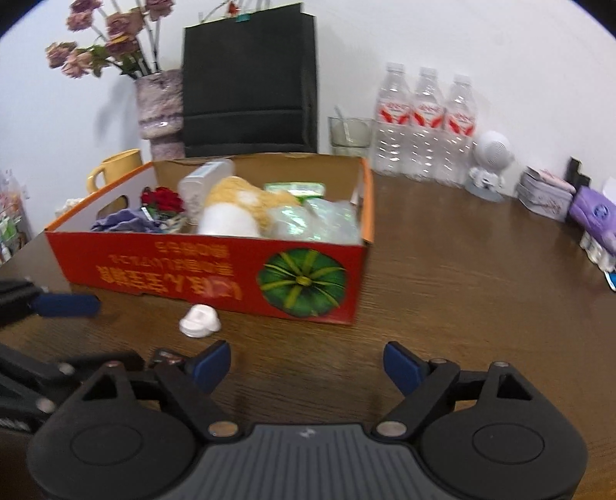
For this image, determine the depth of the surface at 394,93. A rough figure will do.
~41 cm.
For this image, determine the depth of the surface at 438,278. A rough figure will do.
~25 cm.
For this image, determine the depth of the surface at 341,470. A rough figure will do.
~4 cm.
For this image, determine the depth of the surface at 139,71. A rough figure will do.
~40 cm.
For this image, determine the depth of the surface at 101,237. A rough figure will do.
~19 cm.
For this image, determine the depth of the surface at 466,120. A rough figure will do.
~39 cm.
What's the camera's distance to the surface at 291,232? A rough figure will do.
~22 cm.
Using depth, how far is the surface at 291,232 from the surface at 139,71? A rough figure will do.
~55 cm.
